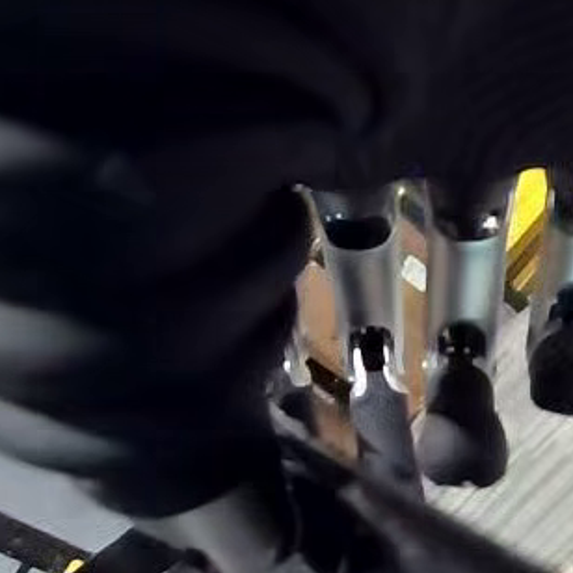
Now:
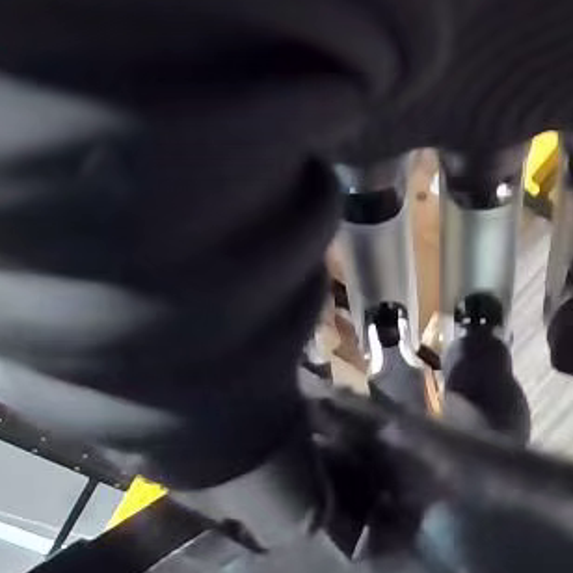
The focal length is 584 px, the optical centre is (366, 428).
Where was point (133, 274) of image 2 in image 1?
on the gripper
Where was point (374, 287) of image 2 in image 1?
moved
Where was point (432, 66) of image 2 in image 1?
on the gripper
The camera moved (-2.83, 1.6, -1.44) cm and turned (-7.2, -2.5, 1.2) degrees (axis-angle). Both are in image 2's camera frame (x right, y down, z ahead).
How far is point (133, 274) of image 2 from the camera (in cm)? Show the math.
Same point in image 1: it moves with the camera, so can't triangulate
Estimated depth ≈ 5.5 cm
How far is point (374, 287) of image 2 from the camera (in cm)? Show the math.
Same point in image 1: it moved, so can't triangulate
Estimated depth ≈ 13.5 cm
